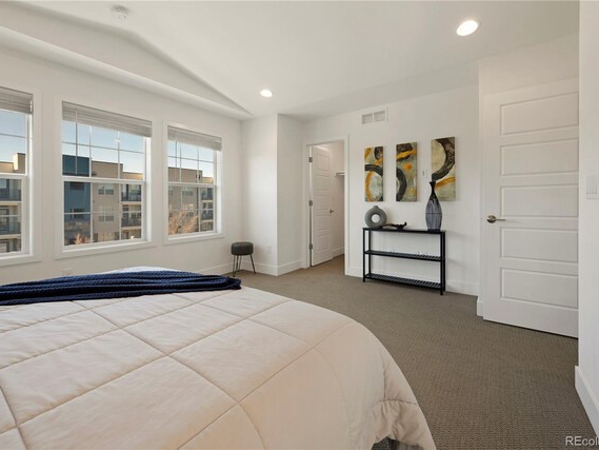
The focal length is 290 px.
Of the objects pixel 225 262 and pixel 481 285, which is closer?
pixel 481 285

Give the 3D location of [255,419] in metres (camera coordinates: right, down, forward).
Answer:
(-0.11, 0.47, 0.70)

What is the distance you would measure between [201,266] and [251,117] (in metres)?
2.45

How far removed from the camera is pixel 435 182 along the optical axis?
3728mm

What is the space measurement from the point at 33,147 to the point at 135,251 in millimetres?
1442

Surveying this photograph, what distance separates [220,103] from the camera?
4.08m

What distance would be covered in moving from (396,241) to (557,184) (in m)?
1.91

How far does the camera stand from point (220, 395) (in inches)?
28.6

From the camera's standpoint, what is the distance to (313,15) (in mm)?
2585

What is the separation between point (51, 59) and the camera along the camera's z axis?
2.86 meters

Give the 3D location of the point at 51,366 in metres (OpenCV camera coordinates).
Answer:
(-0.72, 0.41, 0.84)

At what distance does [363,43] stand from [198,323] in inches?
114

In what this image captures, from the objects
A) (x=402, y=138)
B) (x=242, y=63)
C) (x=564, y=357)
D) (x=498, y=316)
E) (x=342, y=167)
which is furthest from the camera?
(x=342, y=167)

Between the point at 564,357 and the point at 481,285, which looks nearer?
the point at 564,357

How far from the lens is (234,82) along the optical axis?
12.3 ft

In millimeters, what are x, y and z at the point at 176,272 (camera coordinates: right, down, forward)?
(-811, 311, 1922)

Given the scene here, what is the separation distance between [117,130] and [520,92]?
4.20m

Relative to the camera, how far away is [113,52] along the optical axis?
3.00 m

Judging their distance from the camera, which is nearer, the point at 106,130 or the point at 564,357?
the point at 564,357

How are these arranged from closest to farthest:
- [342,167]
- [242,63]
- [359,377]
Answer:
[359,377]
[242,63]
[342,167]

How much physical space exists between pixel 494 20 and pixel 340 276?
3.34 meters

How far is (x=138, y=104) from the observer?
3582 mm

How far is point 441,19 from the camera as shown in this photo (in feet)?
8.10
